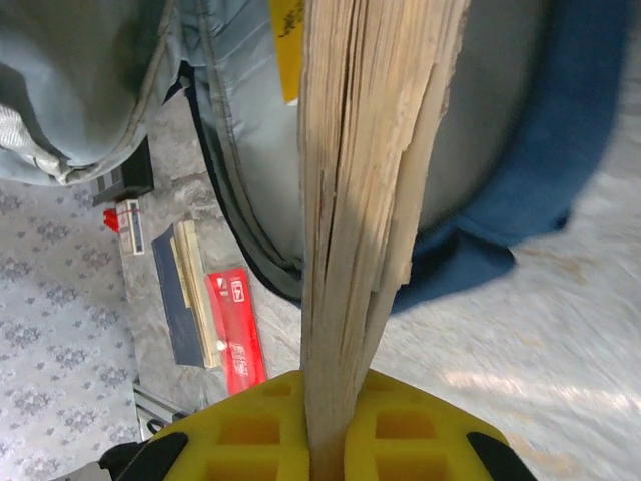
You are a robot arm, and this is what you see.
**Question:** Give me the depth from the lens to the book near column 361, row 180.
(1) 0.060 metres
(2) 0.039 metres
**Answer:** (1) 0.060 metres

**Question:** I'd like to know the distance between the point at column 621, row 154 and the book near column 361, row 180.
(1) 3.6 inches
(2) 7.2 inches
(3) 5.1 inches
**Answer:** (2) 7.2 inches

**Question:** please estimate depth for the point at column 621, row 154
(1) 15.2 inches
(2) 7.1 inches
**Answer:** (2) 7.1 inches

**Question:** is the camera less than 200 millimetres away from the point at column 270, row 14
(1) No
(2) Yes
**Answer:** (1) No

